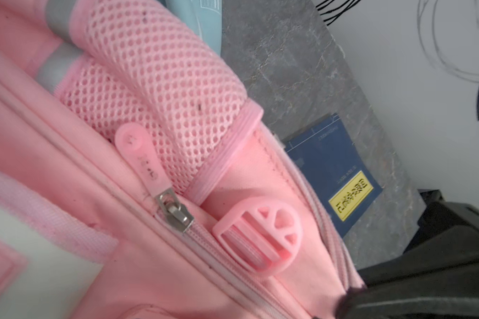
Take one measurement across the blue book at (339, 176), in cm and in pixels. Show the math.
True size ≈ 13.3 cm
Edge pixels: (307, 126), (363, 213)
Size in the image = √((363 − 307)² + (213 − 126)²) = 103 px
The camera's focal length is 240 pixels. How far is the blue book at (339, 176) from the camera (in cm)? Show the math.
Depth = focal length × true size ÷ size in the image = 240 × 13.3 ÷ 103 = 31.0 cm
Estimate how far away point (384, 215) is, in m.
0.374
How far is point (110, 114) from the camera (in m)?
0.102
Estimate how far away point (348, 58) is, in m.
0.460
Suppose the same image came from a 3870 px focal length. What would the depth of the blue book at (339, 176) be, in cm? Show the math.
Depth = focal length × true size ÷ size in the image = 3870 × 13.3 ÷ 103 = 499.7 cm
